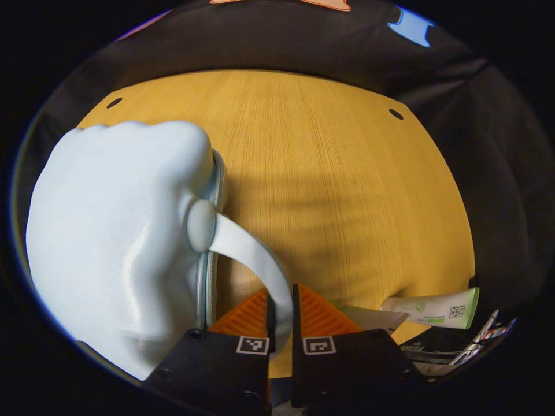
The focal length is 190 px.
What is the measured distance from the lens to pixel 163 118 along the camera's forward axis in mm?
269

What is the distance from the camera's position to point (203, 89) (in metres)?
0.318

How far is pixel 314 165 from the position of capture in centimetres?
26.9

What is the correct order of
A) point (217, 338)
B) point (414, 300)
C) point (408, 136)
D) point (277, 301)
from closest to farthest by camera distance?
point (217, 338)
point (277, 301)
point (414, 300)
point (408, 136)

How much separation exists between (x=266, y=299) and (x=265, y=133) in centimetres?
26.9

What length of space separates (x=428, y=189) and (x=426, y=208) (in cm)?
6.1

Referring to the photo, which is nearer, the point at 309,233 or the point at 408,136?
the point at 309,233

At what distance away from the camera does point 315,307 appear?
103 mm

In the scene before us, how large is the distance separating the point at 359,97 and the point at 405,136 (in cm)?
18.0

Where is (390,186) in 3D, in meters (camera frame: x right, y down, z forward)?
(0.198, -0.044, 0.281)

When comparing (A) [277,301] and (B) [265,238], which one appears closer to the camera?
(A) [277,301]

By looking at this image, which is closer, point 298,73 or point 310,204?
point 310,204

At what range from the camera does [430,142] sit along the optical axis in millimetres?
390

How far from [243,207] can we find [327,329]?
181 mm

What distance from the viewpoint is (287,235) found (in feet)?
0.727

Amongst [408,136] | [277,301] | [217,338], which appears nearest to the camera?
[217,338]

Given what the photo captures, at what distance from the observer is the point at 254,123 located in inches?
11.33

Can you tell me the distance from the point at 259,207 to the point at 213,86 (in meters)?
0.357

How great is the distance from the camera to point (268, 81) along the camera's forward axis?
359 millimetres

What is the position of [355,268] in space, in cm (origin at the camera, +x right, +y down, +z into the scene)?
(10.2, 9.1, 21.6)

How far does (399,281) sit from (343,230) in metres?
0.134

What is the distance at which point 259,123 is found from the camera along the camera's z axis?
290 millimetres

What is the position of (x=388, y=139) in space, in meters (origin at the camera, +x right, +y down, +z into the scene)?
(0.248, -0.178, 0.337)
